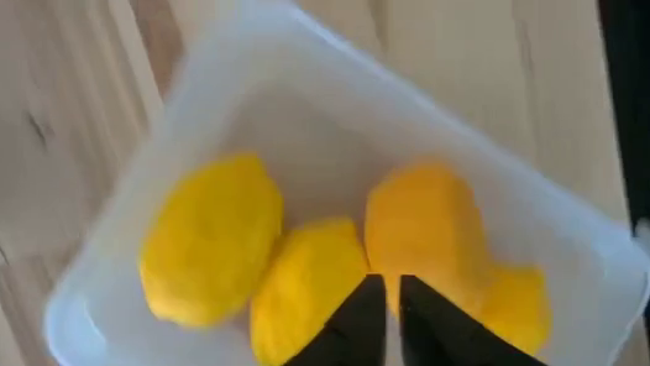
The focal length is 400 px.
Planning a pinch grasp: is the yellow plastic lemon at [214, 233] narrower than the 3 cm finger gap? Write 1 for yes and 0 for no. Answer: 0
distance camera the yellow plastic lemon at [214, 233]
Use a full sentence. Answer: The yellow plastic lemon at [214, 233] sits 5.5 in from the camera.
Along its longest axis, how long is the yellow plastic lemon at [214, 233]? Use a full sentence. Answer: The span of the yellow plastic lemon at [214, 233] along its longest direction is 2.7 in.
